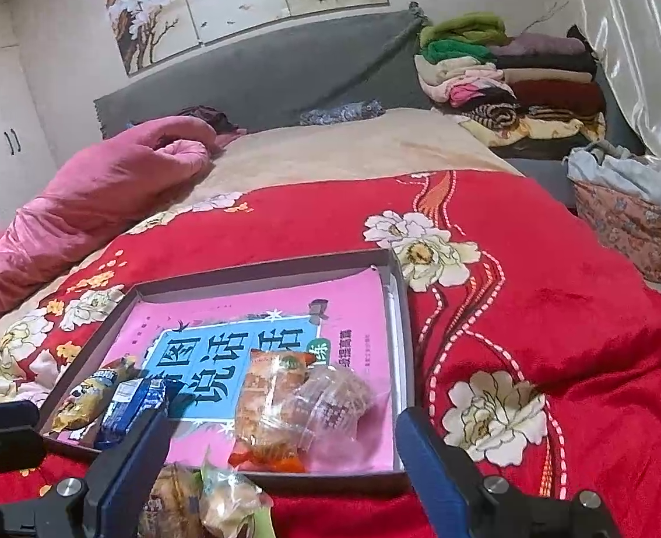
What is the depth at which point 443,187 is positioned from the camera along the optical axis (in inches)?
21.96

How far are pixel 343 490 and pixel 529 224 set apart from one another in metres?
0.376

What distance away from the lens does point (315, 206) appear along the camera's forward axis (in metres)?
0.567

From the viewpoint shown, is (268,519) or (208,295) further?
(208,295)

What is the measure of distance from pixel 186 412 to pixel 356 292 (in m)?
0.182

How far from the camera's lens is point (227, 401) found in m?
0.245

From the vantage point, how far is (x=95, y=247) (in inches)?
28.54

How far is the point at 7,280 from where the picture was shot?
54.9 cm

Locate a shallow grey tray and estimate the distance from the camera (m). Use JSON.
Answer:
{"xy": [255, 273], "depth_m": 0.370}

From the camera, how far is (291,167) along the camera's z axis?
90.7 centimetres

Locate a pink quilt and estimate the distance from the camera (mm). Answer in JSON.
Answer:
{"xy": [56, 224], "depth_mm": 652}

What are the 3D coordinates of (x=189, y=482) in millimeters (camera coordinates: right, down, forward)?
(-69, 106, 146)

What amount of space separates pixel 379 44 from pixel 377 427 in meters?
2.089

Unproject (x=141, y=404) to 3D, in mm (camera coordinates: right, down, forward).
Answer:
(-138, 97, 222)

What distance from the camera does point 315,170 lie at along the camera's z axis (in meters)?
0.833

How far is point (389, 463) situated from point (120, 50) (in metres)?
2.862

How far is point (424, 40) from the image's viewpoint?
4.982ft

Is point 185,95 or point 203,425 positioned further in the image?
point 185,95

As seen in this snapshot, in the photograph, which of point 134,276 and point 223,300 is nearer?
point 223,300

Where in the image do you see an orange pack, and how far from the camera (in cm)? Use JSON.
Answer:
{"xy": [269, 405], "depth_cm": 20.3}
